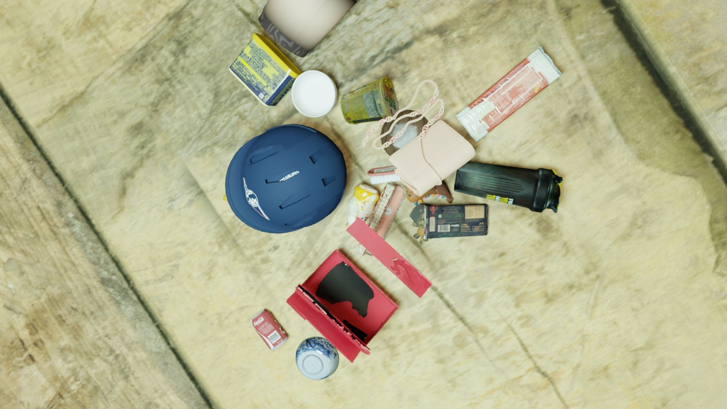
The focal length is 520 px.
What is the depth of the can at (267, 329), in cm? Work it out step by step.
Endpoints: (257, 314), (280, 345)
Actual span ≈ 9.9 cm
Span in the image = √((280 - 257)² + (345 - 314)²) = 39 px
Depth = focal length · actual span / span in the image = 520 · 9.9 / 39 = 132.0 cm
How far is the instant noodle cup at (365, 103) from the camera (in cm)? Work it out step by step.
Endpoints: (342, 112), (395, 92)
Actual span ≈ 12.7 cm
Span in the image = √((395 - 342)² + (112 - 92)²) = 57 px
Depth = focal length · actual span / span in the image = 520 · 12.7 / 57 = 115.9 cm
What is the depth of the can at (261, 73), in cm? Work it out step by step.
Endpoints: (243, 49), (286, 92)
Actual span ≈ 14.1 cm
Span in the image = √((286 - 243)² + (92 - 49)²) = 61 px
Depth = focal length · actual span / span in the image = 520 · 14.1 / 61 = 120.2 cm
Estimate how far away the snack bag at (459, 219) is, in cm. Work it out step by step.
Endpoints: (424, 222), (487, 221)
Actual span ≈ 14.1 cm
Span in the image = √((487 - 424)² + (222 - 221)²) = 63 px
Depth = focal length · actual span / span in the image = 520 · 14.1 / 63 = 116.4 cm
